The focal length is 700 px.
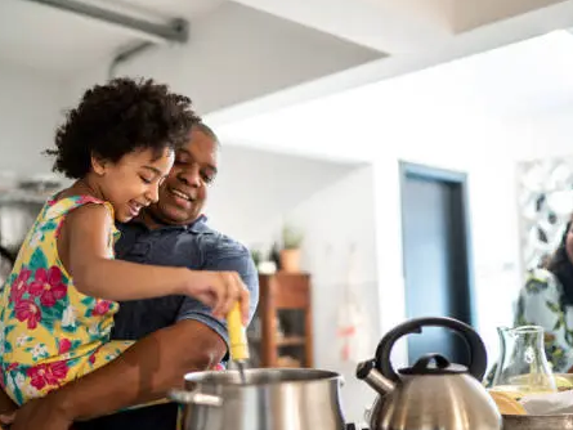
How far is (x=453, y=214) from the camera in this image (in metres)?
5.34

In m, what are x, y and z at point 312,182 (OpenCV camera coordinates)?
(0.18, -0.23, 4.96)

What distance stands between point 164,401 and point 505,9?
1755 mm

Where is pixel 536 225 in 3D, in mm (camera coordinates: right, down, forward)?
(1872, 82, 5387)

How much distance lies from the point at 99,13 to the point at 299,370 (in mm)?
2442

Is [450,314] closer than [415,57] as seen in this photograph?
No

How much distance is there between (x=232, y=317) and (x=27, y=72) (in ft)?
11.8

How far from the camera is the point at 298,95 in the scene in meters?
3.14

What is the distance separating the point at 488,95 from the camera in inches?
182

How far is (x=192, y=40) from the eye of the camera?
3.41 m

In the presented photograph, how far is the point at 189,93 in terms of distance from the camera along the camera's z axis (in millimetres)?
3403

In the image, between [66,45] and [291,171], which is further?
[291,171]

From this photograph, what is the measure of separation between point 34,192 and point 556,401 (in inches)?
122

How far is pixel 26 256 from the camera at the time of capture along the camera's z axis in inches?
44.4

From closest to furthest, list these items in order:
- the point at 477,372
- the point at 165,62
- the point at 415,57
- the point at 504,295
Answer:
1. the point at 477,372
2. the point at 415,57
3. the point at 165,62
4. the point at 504,295

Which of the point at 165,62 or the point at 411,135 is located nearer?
the point at 165,62

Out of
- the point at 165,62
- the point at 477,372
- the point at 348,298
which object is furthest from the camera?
the point at 348,298

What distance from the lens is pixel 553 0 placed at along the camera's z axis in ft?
7.22

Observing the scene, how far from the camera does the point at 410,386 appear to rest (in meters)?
1.02

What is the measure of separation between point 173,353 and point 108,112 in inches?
16.7

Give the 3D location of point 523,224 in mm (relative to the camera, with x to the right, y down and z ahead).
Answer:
(1798, 73, 5449)

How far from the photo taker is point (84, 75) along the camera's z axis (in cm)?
410

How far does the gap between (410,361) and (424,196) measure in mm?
1194
